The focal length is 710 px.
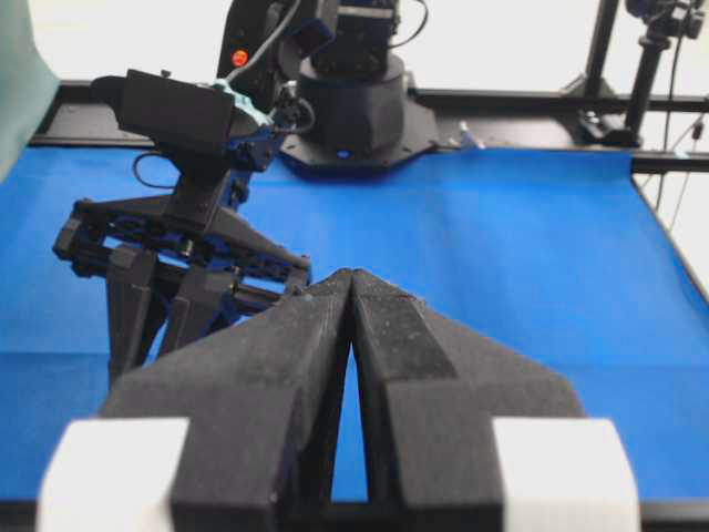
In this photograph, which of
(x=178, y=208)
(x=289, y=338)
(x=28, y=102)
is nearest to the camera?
(x=289, y=338)

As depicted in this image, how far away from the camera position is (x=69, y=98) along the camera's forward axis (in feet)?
2.77

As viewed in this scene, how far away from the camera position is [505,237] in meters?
0.65

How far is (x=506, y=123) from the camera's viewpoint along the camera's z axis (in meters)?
0.84

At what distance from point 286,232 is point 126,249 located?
29.3 centimetres

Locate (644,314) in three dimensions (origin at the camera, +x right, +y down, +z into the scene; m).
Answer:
(0.244, 0.043, 0.568)

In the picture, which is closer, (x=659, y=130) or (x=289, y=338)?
(x=289, y=338)

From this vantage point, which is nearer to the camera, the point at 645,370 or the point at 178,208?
the point at 178,208

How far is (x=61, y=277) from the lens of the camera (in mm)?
576

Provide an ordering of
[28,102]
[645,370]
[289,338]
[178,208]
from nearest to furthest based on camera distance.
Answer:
[289,338]
[178,208]
[645,370]
[28,102]

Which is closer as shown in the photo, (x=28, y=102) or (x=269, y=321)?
(x=269, y=321)

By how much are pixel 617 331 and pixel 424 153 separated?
0.30m

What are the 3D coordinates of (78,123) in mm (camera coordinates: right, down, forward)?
(-298, -156, 795)

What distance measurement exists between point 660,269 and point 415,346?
23.84 inches

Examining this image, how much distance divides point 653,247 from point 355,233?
273mm

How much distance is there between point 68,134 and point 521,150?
0.49 meters

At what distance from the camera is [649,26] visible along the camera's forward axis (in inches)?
29.19

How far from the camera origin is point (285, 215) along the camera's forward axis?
2.166ft

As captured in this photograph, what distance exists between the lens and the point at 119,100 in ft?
1.10

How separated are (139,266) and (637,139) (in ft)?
2.12

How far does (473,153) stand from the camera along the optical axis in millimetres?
764

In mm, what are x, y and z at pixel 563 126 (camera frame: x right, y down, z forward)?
(263, -160, 837)

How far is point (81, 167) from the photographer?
2.368 ft
